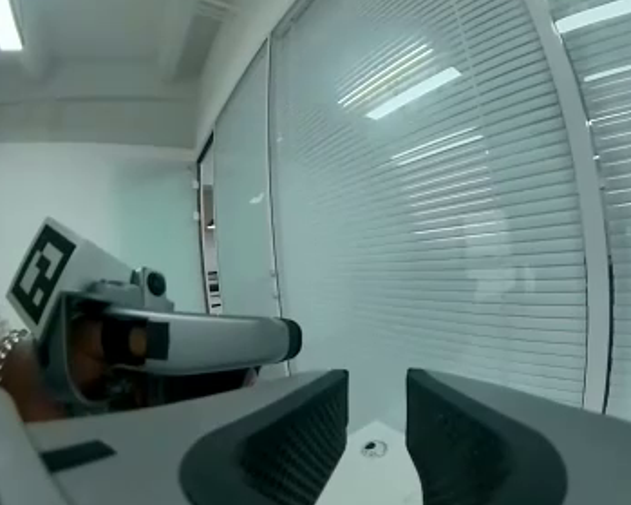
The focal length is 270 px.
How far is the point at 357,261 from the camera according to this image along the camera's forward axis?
2.535 feet

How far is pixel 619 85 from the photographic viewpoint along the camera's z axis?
8.15 inches

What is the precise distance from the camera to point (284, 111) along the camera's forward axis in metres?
1.113

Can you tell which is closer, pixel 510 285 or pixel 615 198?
pixel 615 198

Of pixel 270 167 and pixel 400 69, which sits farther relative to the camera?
pixel 270 167

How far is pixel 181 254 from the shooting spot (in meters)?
2.996

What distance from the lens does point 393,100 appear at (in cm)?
61.6

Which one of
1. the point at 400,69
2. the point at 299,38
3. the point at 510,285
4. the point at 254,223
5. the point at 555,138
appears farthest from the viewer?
the point at 254,223

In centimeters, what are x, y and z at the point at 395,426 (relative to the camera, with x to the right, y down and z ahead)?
(20.6, 50.5, 69.1)

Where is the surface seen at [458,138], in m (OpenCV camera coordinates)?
(0.283, -0.237, 0.478)

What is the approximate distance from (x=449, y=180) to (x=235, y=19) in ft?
8.087

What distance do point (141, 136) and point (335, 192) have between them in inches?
125.88

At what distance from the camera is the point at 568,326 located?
322mm

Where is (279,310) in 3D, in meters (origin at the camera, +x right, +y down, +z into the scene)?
(-0.164, 0.256, 1.230)

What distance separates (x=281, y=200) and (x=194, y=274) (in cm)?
226.3

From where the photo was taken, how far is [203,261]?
9.676 feet

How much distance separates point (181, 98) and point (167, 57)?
0.554m

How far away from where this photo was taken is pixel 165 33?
7.615 ft

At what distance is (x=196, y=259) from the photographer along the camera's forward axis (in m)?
3.051

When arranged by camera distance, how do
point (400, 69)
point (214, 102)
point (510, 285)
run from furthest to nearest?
point (214, 102), point (400, 69), point (510, 285)

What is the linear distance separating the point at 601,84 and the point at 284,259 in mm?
1128

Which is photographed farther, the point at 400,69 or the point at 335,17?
the point at 335,17

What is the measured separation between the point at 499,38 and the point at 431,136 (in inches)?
9.95
